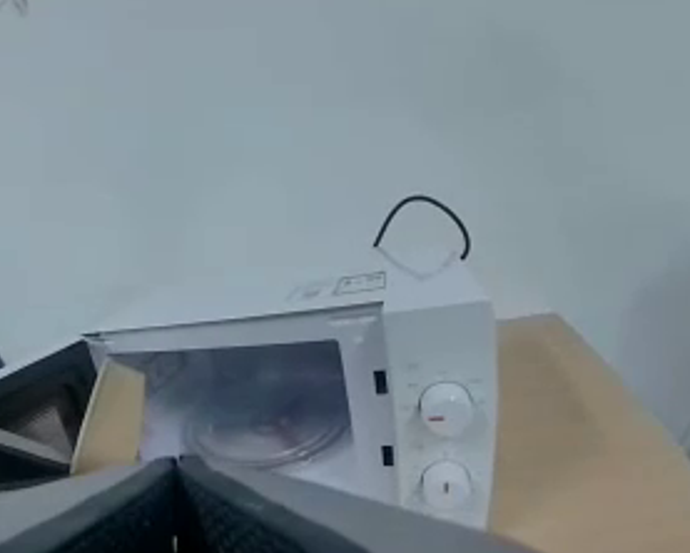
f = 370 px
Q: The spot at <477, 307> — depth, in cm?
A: 28.1cm
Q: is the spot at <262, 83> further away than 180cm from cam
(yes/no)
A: No
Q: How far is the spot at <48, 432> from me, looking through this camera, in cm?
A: 29.9cm
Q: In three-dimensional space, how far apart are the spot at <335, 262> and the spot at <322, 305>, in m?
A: 0.548m
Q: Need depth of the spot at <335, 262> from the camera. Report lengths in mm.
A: 875mm
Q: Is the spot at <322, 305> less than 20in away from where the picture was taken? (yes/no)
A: Yes
